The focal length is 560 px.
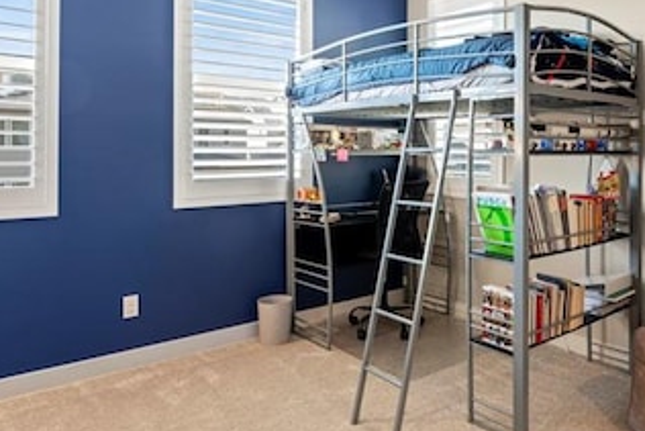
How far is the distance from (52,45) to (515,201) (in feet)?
8.52

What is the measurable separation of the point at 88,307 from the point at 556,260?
2799mm

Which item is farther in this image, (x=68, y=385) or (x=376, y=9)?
(x=376, y=9)

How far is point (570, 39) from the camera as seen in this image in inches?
94.8

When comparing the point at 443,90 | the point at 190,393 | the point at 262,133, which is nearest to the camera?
the point at 443,90

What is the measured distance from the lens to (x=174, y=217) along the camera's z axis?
3.79 metres

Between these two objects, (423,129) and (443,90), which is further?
(423,129)

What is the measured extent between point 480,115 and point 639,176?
3.31ft

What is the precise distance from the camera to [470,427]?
264 centimetres

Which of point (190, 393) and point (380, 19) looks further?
point (380, 19)

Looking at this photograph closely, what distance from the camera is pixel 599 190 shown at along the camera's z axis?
9.80 feet

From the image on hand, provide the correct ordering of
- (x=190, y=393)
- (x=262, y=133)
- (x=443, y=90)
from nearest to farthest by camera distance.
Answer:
(x=443, y=90)
(x=190, y=393)
(x=262, y=133)

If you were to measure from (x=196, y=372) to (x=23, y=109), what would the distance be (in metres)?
1.71

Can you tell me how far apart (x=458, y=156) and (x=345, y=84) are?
3.78ft

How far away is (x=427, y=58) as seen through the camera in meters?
2.74

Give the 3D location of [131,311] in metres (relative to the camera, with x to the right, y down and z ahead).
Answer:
(-1.07, 0.54, 3.70)

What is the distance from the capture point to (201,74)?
3.80m

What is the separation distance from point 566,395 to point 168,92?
9.53 feet

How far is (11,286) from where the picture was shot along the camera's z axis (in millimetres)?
3360

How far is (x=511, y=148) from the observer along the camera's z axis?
2.61 metres

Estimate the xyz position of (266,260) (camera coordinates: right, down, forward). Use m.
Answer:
(-0.35, 0.29, 4.15)

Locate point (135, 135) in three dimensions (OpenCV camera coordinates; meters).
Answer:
(-1.06, -0.49, 3.60)

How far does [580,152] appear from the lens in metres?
2.64
